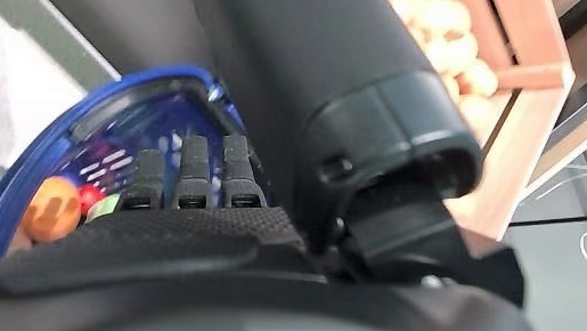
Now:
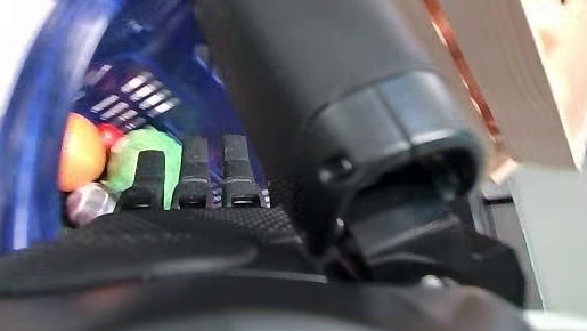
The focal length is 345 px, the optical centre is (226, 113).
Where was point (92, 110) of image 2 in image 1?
[78, 173]
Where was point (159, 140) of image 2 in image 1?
hidden
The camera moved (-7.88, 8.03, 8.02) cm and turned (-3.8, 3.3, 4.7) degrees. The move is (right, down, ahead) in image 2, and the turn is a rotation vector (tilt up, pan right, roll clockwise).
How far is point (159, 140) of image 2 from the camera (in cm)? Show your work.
Same point in image 1: hidden, so can't triangulate
Depth by eye ≈ 39.2 cm
